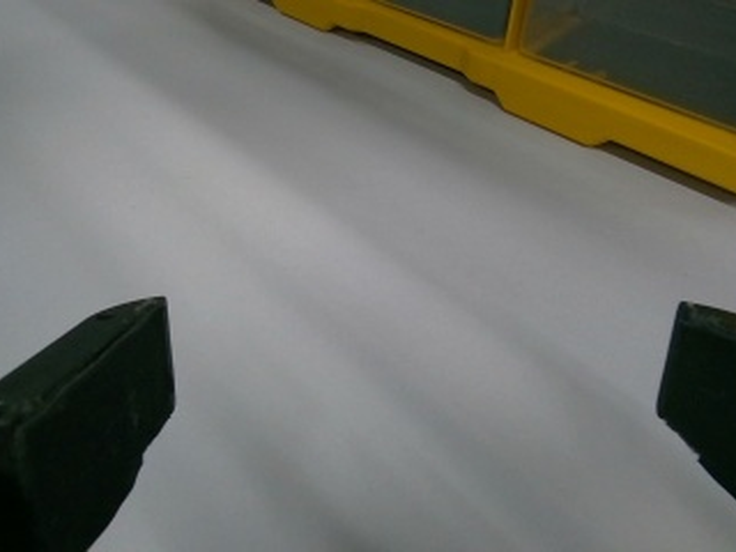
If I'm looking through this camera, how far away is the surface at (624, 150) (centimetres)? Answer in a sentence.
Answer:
It's about 23.6 centimetres away.
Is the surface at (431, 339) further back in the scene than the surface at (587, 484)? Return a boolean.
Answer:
True
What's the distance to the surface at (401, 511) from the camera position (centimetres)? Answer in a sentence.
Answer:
The surface at (401, 511) sits about 13.6 centimetres away.
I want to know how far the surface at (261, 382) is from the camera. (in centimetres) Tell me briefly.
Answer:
Roughly 16.2 centimetres from the viewpoint.
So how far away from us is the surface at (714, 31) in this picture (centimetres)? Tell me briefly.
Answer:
Depth: 19.0 centimetres.
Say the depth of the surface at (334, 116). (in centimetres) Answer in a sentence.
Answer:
The depth is 26.2 centimetres.
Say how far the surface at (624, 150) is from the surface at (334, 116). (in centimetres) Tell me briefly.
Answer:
About 14.3 centimetres, straight-line.
